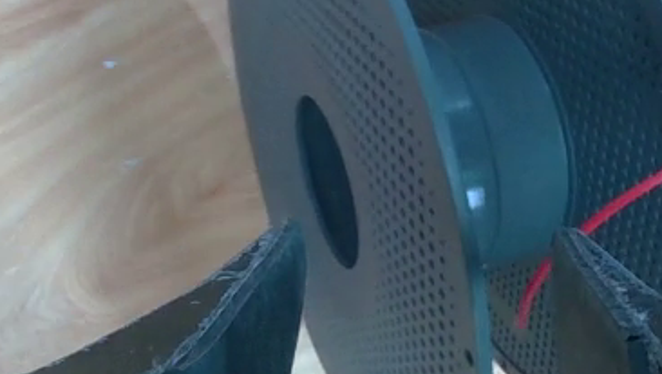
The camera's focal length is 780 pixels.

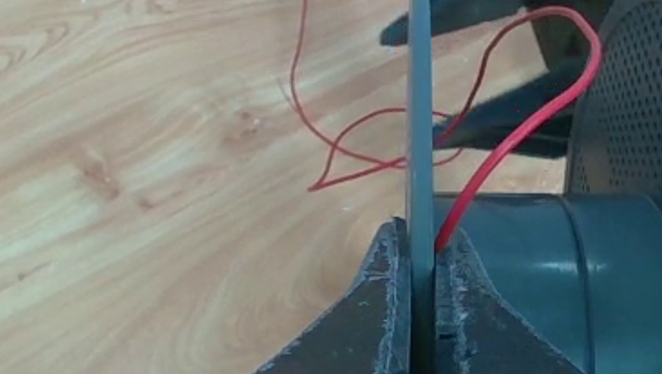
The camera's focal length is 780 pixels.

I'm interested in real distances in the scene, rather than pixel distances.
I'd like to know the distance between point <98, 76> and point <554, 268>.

0.388 metres

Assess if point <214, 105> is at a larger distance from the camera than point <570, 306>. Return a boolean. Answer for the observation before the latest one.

true

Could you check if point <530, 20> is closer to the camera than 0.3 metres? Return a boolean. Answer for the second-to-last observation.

true

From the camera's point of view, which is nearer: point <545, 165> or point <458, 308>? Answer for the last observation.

point <458, 308>

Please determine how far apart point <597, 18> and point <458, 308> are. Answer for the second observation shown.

0.244 metres

